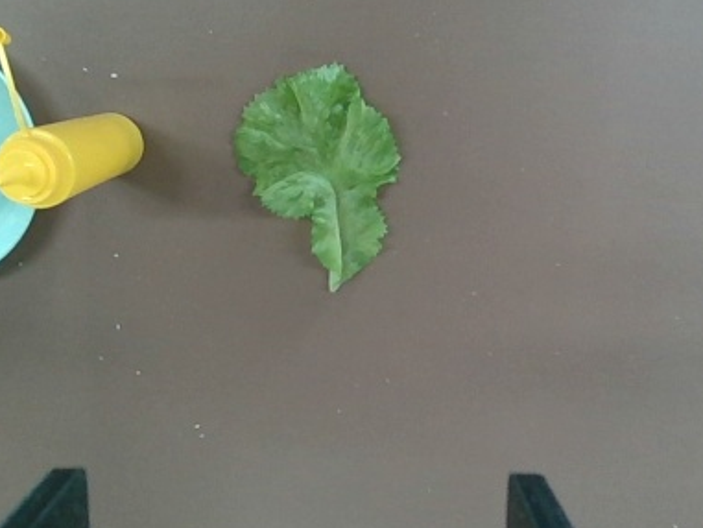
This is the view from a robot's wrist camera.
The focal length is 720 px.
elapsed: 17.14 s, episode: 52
Work out whether the lettuce at pixel [320, 163] or point [28, 458] is the more distant one. -> point [28, 458]
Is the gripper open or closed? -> It's open.
How far is point [61, 0] from where the picture was taken? -> 52.3 cm
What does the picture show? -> A green lettuce leaf lies on a brownish-grey surface near a yellow squeeze bottle and a partly visible light blue item, with two dark gripper fingers at the bottom edge.
I'd like to know which is nearer the camera: the yellow bottle at pixel [65, 159] or point [327, 364]. -> the yellow bottle at pixel [65, 159]
Compute the depth of point [683, 135] in camera coordinates. -> 53.6 cm
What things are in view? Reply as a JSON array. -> ["lettuce leaf", "yellow squeeze bottle", "light blue round item", "gripper fingers", "brownish-grey surface"]
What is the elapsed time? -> 17.14 s
